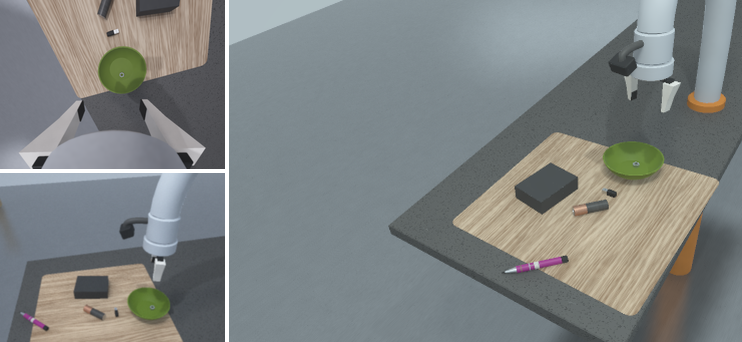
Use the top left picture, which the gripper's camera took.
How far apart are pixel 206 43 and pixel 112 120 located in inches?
14.58

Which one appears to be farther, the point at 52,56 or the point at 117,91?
the point at 52,56

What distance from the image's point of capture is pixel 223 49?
0.246 meters

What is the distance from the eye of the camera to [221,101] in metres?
0.308

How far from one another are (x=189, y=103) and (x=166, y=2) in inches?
12.18

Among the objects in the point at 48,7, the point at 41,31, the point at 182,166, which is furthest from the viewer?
the point at 41,31

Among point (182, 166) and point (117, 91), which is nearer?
point (182, 166)

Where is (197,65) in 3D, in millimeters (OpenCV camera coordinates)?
(247, -56, 263)

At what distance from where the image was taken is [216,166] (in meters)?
0.453

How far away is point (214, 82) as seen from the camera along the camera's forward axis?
283 millimetres

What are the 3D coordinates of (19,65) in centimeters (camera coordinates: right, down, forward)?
(-94.1, -19.0, 91.7)

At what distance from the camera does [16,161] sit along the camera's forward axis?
1.557 m

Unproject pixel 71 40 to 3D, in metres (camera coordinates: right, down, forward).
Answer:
(-0.110, -0.119, 0.244)

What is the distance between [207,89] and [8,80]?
1.598 metres

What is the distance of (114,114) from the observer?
33.8 cm

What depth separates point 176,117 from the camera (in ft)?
1.109

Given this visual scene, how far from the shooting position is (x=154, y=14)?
8.62 inches

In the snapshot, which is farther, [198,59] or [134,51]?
[198,59]

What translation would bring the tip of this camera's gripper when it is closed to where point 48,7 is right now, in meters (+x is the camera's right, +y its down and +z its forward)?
(-0.153, -0.210, 0.103)

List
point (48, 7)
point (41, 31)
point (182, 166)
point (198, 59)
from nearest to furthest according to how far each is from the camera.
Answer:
point (182, 166)
point (48, 7)
point (198, 59)
point (41, 31)

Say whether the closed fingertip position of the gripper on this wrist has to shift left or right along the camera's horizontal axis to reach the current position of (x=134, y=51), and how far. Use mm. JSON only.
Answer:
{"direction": "right", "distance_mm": 55}

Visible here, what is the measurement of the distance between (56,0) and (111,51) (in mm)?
173

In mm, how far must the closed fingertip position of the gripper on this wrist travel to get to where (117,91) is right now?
150

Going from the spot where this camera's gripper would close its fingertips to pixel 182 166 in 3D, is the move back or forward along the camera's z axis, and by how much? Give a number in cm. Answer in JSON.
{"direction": "back", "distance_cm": 7.9}

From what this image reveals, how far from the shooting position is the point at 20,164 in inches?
62.67

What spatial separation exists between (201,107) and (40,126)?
1662mm

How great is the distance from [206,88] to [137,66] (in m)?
0.244
